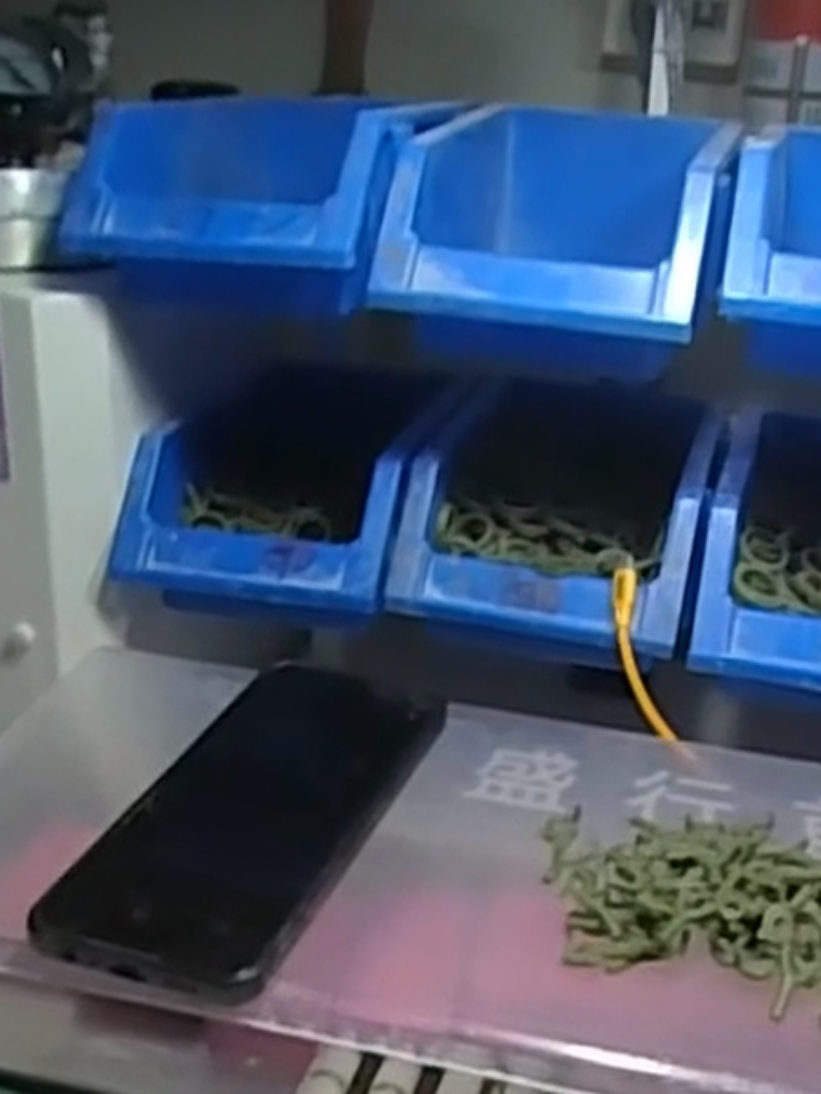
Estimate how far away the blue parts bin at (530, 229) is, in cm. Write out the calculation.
Opposite edges: (375, 246), (719, 243)
Physical size parallel to the image plane ≈ 14.6 cm
Apparent size = √((719 - 375)² + (246 - 243)²) = 344 px
Focal length ≈ 1320 px
Distance = focal length × physical size / apparent size = 1320 × 14.6 / 344 = 56.0 cm
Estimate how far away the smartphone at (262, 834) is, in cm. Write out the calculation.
Opposite edges: (393, 692), (115, 975)
Physical size parallel to the image plane ≈ 13.5 cm
Apparent size = √((393 - 115)² + (975 - 692)²) = 397 px
Distance = focal length × physical size / apparent size = 1320 × 13.5 / 397 = 44.9 cm
